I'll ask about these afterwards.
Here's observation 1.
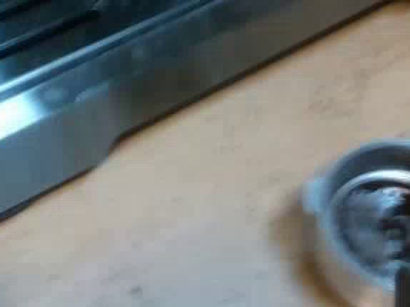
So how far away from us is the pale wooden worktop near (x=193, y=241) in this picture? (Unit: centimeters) About 33.8 centimeters
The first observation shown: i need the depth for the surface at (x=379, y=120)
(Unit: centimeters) About 38.0 centimeters
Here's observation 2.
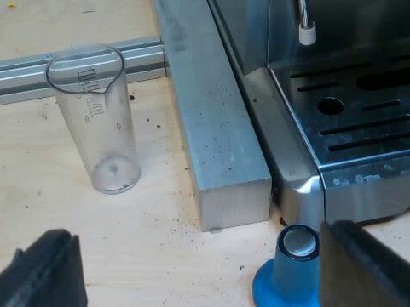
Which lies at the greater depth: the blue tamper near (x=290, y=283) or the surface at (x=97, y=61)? The surface at (x=97, y=61)
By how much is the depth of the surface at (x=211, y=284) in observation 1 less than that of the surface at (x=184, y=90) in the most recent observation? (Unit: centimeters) 8.9 centimeters
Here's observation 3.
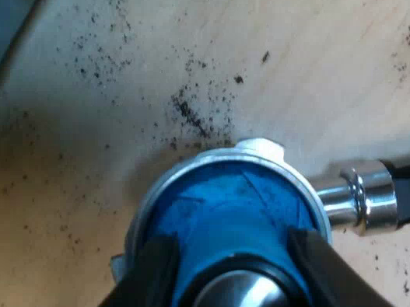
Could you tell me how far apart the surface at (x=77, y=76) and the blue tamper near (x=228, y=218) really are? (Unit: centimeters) About 8.8 centimeters
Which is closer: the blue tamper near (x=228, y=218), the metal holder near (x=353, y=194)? The blue tamper
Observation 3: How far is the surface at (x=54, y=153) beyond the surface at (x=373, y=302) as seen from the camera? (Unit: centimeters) About 8.6 centimeters
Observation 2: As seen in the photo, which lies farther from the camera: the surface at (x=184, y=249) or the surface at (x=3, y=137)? The surface at (x=3, y=137)
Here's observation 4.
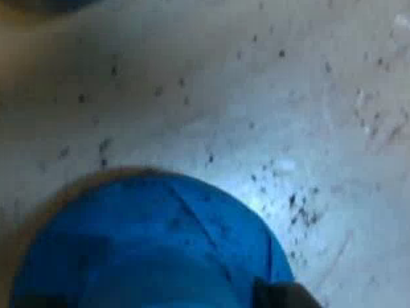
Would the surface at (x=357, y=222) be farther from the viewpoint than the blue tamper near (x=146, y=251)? Yes
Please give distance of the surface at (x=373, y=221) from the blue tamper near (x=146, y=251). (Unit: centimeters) About 5.7 centimeters
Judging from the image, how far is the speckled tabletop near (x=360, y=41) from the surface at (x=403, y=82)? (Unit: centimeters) About 1.2 centimeters
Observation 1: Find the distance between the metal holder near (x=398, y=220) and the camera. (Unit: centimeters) About 33.0 centimeters
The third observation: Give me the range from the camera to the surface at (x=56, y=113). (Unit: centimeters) About 16.9 centimeters
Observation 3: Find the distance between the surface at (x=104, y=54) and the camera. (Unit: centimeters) About 17.1 centimeters
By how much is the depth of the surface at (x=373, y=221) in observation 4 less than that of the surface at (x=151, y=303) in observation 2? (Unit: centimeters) 19.2 centimeters
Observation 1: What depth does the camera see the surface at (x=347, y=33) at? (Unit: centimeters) About 40.3 centimeters
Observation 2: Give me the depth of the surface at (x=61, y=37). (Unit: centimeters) About 56.8 centimeters
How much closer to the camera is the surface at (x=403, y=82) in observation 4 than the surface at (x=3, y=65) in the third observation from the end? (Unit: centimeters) 33.7 centimeters
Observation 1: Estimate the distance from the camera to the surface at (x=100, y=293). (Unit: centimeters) About 32.2 centimeters
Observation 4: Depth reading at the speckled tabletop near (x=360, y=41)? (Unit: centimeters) About 15.9 centimeters
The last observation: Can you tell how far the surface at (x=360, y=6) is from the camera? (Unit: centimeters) About 15.9 centimeters
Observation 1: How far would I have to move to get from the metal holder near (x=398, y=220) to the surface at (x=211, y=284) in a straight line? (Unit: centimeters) About 7.3 centimeters
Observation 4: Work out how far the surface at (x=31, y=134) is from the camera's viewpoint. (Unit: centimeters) About 14.6 centimeters
